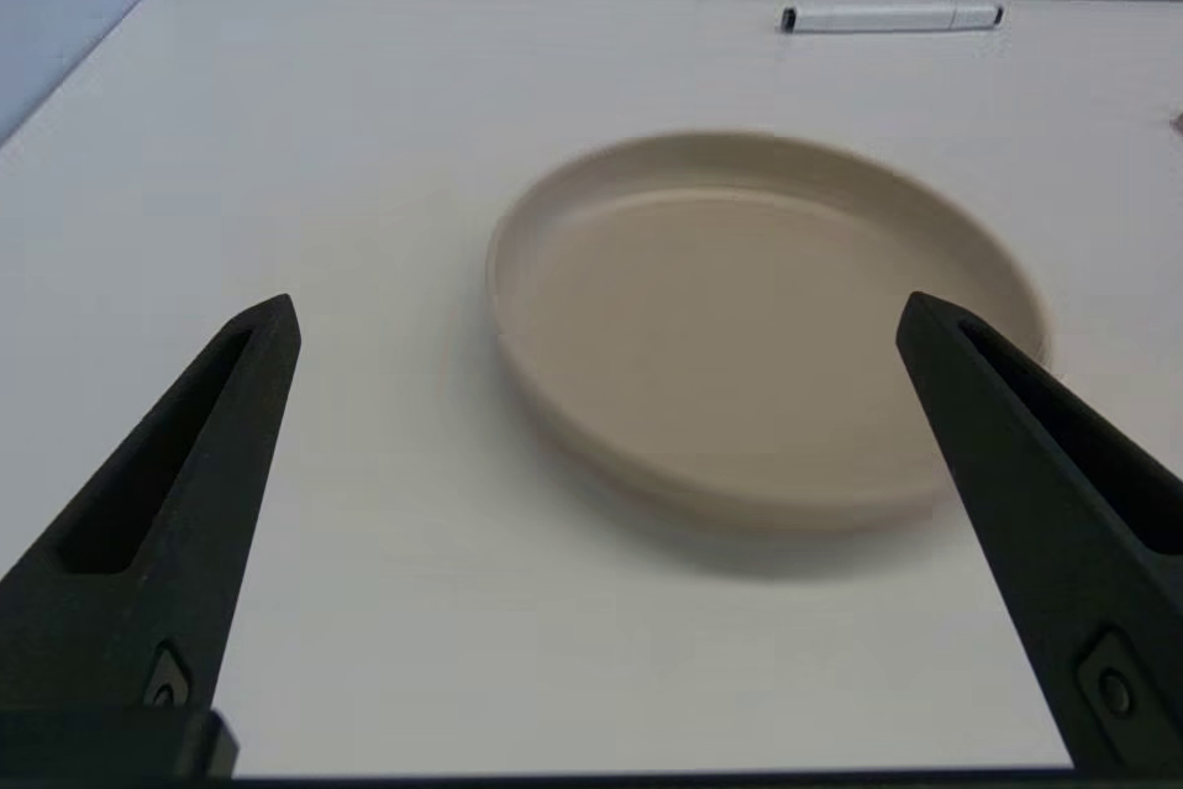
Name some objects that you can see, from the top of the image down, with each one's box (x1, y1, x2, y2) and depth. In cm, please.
- white marker pen: [779, 2, 1004, 33]; 53.5 cm
- beige plate: [488, 133, 1046, 530]; 32.5 cm

